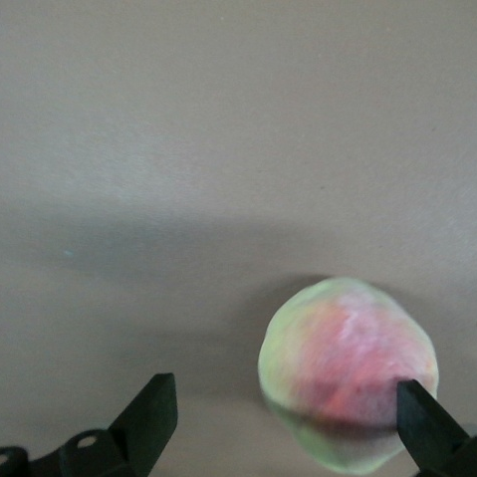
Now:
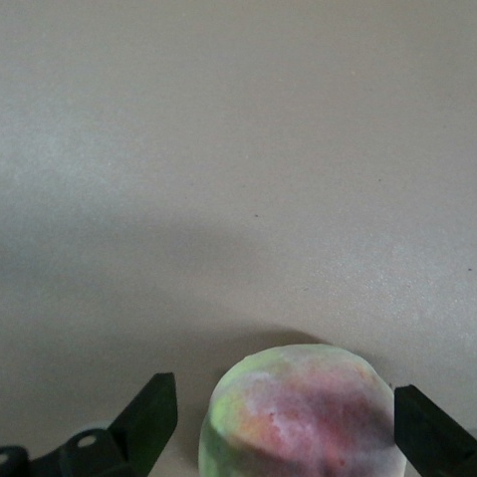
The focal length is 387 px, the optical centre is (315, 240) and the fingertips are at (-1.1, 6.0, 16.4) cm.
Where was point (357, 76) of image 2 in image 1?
[392, 31]
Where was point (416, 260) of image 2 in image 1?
out of view
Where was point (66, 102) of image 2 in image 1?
[144, 124]
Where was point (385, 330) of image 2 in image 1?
[464, 272]
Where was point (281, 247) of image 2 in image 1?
[350, 212]
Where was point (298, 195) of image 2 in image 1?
[357, 161]
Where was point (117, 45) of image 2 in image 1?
[173, 62]
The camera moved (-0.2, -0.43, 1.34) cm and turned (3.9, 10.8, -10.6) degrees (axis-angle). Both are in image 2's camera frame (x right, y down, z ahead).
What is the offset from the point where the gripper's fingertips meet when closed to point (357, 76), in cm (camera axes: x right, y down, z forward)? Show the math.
In image 1: (392, 31)
Lens distortion: small
With the camera's turn undone = (392, 31) rotated by (-3.9, -10.8, 10.6) degrees = (350, 79)
Shift in x = 350 − 357 = -7 px, too small to triangulate
Depth by eye ≈ 19.6 cm
Right of the camera = (x − centre x) × depth ÷ focal length = (357 − 315) × 19.6 ÷ 387 = 2.1 cm
Down from the camera = (y − centre y) × depth ÷ focal length = (76 − 240) × 19.6 ÷ 387 = -8.3 cm
From the fingertips = (right, down, depth) − fingertips = (2.1, -8.3, 19.6) − (-1.1, 6.0, 16.4) = (3.2, -14.3, 3.2) cm
Between the fingers? no
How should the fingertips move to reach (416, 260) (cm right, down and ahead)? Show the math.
In image 1: out of view, so can't triangulate
Depth by eye ≈ 19.5 cm
Right of the camera = (x − centre x) × depth ÷ focal length = (416 − 315) × 19.5 ÷ 387 = 5.1 cm
Down from the camera = (y − centre y) × depth ÷ focal length = (260 − 240) × 19.5 ÷ 387 = 1.0 cm
From the fingertips = (right, down, depth) − fingertips = (5.1, 1.0, 19.5) − (-1.1, 6.0, 16.4) = (6.2, -5.0, 3.1) cm
Between the fingers? no
